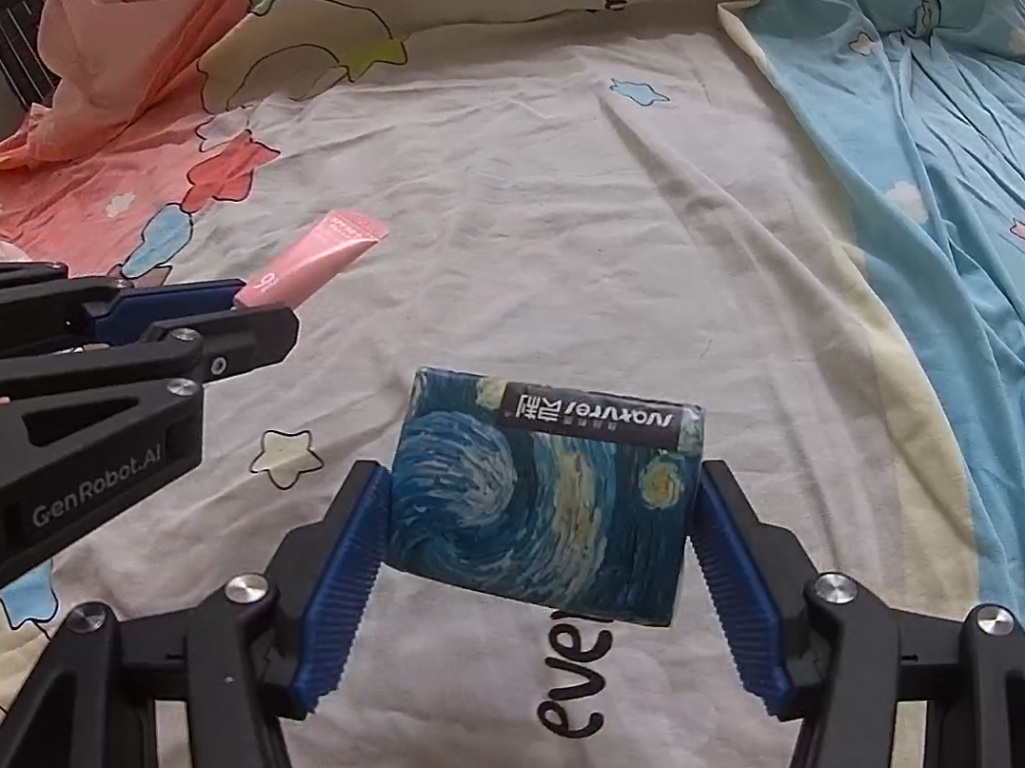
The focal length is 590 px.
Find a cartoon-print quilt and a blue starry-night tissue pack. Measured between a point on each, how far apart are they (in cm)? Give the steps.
Cartoon-print quilt: pixel (482, 47), depth ≈ 38.3 cm
Blue starry-night tissue pack: pixel (556, 498), depth ≈ 11.0 cm
Gap across the image ≈ 23.6 cm
Depth gap = 38.3 - 11.0 = 27.3 cm
Distance = sqrt(gap across the image^2 + depth gap^2) = sqrt(23.6^2 + 27.3^2) = 36.1 cm
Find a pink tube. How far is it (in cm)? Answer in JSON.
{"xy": [339, 236], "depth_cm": 18.6}
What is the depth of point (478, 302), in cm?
24.6
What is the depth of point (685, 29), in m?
0.37
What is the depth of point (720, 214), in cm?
25.4
